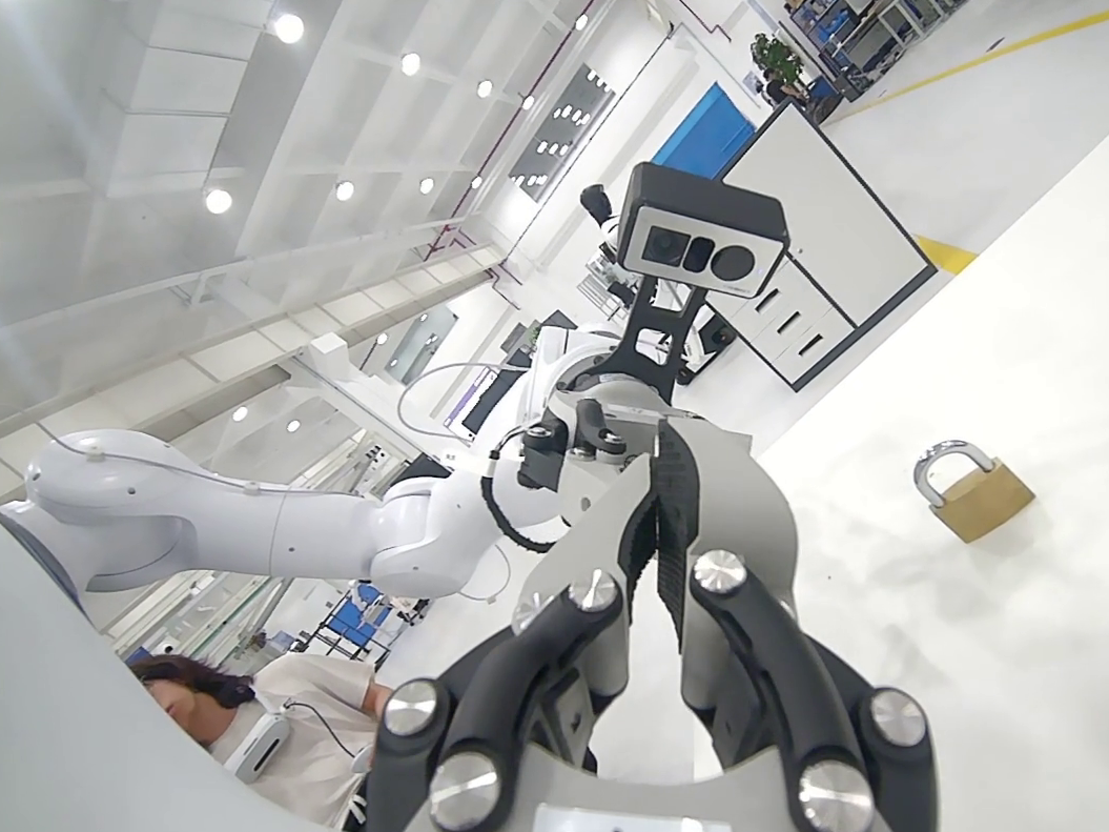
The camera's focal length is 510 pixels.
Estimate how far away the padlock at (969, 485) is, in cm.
26.4
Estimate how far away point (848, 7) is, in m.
4.25
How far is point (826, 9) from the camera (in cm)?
428.9
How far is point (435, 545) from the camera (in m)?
0.44
